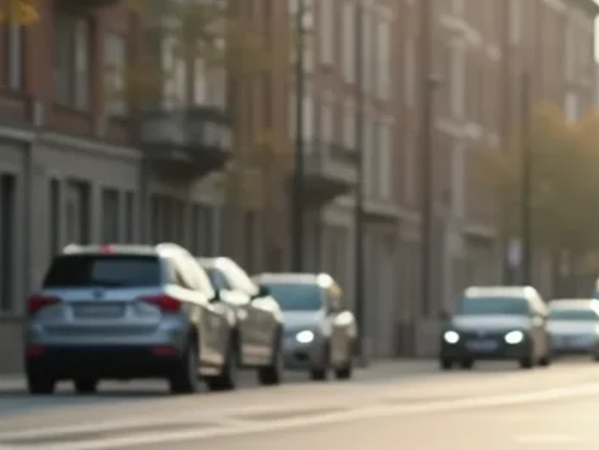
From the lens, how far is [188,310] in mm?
35141

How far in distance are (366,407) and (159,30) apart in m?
30.1

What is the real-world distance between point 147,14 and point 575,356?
15031 mm

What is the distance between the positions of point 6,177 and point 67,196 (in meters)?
3.48

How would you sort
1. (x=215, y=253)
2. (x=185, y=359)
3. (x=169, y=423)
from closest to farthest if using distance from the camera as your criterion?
(x=169, y=423), (x=185, y=359), (x=215, y=253)

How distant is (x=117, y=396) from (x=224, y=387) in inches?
169

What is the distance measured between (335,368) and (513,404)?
17253 millimetres

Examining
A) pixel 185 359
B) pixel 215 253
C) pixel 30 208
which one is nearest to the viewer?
pixel 185 359

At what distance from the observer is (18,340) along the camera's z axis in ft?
185

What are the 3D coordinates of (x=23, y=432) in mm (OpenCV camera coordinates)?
(-1914, 1441, 22034)

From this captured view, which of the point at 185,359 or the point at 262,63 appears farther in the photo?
the point at 262,63

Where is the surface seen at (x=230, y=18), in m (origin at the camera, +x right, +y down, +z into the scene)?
(-1.29, -3.87, 59.34)

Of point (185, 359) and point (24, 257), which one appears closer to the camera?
point (185, 359)

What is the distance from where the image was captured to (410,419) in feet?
81.3

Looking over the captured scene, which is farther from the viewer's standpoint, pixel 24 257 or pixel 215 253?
pixel 215 253

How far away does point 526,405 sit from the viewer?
29.0 metres

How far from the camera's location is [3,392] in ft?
119

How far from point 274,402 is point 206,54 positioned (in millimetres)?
27878

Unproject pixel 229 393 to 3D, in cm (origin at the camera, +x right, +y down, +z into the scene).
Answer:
(-79, 190, 3552)

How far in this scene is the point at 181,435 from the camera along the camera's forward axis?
2156 cm

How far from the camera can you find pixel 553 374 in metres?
49.3

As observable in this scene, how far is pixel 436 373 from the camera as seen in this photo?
53431 mm

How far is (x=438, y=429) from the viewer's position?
2245cm
